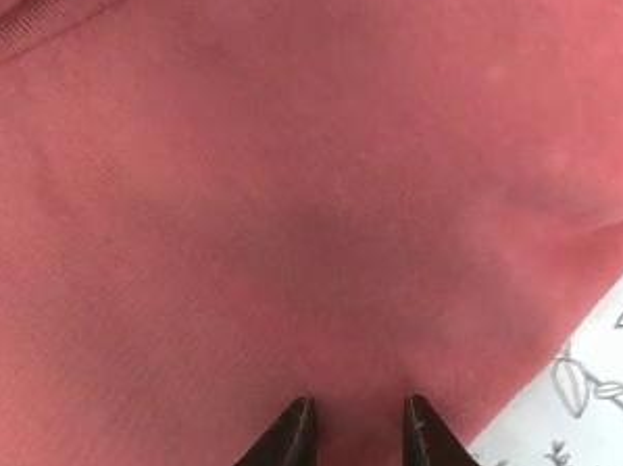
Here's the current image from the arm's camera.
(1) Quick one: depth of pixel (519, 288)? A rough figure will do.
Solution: 14cm.
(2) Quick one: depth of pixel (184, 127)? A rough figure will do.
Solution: 14cm.
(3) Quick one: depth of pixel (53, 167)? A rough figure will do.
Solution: 14cm.
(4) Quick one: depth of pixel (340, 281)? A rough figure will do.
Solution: 14cm.
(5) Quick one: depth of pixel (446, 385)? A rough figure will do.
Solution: 15cm.
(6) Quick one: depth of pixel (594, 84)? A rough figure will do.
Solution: 13cm.
